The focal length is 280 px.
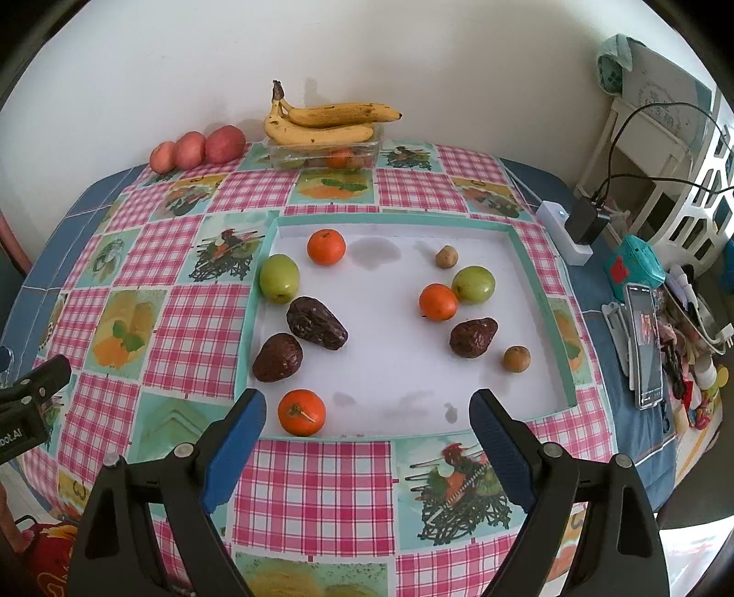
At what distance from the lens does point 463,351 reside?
0.758 ft

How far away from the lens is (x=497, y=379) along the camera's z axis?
0.238 meters

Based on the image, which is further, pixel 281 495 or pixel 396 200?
pixel 396 200

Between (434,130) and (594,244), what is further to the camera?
(434,130)

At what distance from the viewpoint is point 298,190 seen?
1.194 feet

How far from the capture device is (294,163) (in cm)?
39.0

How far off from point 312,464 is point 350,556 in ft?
0.268

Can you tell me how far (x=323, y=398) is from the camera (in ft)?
0.735

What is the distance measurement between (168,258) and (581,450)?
53.5 cm

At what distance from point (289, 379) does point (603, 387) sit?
0.345 metres

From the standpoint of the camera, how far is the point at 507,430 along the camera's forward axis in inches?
2.98

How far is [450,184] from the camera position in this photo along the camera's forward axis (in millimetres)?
404

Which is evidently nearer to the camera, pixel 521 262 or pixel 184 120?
pixel 521 262

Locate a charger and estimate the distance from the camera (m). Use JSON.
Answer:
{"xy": [574, 230], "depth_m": 0.316}

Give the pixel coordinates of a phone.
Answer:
(645, 345)

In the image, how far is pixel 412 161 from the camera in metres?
0.440

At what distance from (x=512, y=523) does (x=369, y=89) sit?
652 millimetres

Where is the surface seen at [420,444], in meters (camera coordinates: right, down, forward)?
(0.044, 0.104, 0.208)

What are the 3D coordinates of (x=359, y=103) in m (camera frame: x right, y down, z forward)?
(-0.009, -0.334, 0.351)
